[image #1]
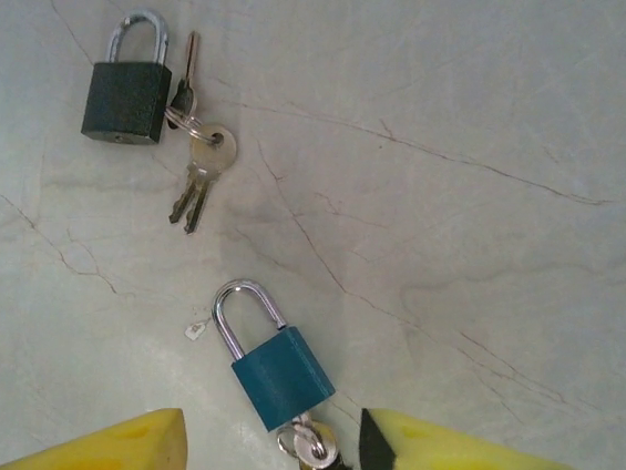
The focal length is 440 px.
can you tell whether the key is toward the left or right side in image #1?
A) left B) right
A

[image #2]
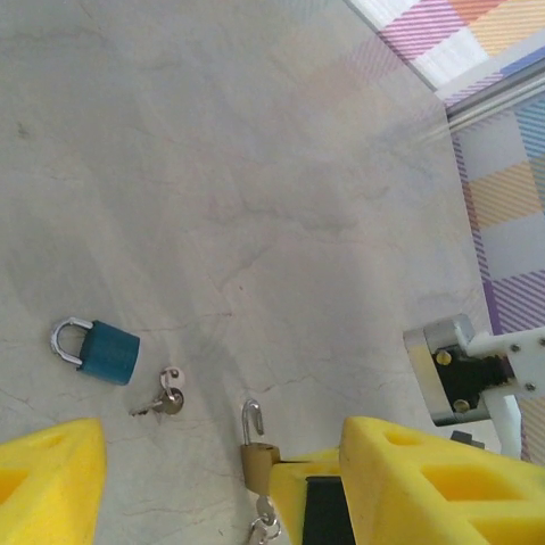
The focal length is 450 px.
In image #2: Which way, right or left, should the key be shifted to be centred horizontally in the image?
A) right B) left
A

